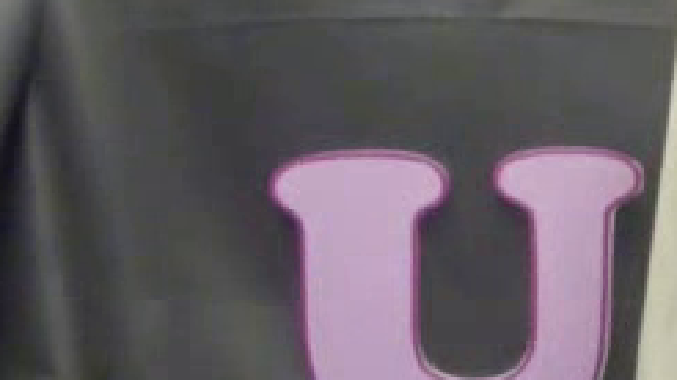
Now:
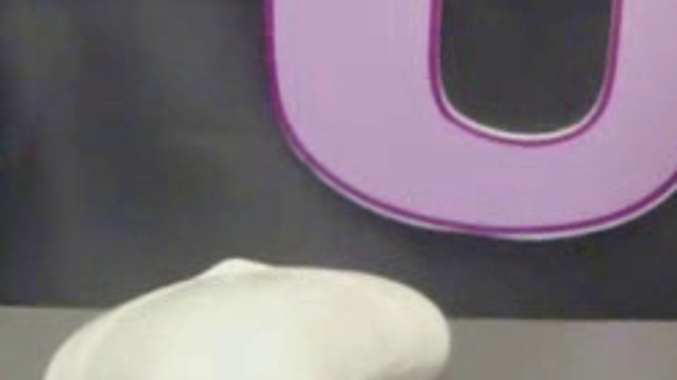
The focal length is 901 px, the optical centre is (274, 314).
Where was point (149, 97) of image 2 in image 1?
[220, 360]
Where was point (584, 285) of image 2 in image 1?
out of view
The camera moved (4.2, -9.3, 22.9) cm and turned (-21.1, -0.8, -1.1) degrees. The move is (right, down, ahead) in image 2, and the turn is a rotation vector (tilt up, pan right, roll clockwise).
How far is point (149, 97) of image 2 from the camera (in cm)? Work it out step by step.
In image 1: (220, 360)
Lens distortion: too large to triangulate
Depth ≈ 55.0 cm
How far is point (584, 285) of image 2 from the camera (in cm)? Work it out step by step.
In image 1: out of view, so can't triangulate
Depth ≈ 55.1 cm
